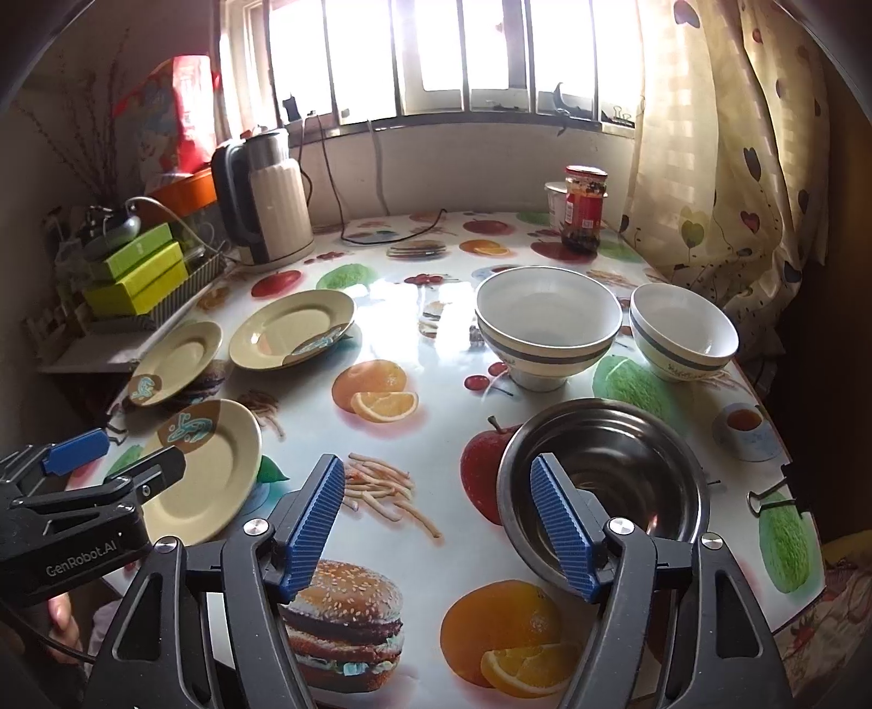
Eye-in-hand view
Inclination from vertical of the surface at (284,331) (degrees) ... 88°
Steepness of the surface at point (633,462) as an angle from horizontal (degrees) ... 48°
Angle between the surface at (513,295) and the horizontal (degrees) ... 41°
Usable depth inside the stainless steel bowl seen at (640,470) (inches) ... 1.4 inches
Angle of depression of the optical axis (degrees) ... 39°
